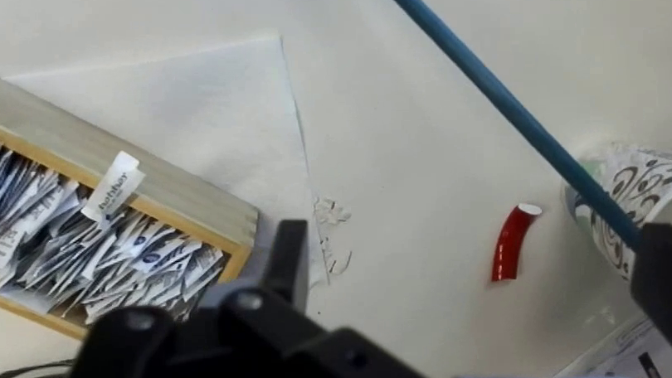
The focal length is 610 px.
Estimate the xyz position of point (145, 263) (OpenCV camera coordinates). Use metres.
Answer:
(-0.095, 0.037, 0.309)

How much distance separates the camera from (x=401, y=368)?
0.295ft

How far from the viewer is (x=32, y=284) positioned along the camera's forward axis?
0.311 metres

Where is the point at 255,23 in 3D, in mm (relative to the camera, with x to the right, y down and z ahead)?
(-44, -92, 340)

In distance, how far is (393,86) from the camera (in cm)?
35.6

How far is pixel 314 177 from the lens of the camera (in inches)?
14.56

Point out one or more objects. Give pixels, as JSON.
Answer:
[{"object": "blue-green cable", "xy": [450, 47]}]

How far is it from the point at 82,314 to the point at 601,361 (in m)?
0.338

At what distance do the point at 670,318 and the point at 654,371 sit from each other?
1.105ft

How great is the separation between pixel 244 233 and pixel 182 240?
0.033 meters

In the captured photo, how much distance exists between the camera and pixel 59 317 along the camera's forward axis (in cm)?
31.8

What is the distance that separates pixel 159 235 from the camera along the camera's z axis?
30.8 centimetres

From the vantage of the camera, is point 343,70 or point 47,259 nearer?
point 47,259

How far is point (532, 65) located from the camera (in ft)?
1.177

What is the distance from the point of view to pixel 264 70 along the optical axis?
347 mm

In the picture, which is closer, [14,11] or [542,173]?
[14,11]

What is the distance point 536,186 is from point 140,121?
9.60 inches
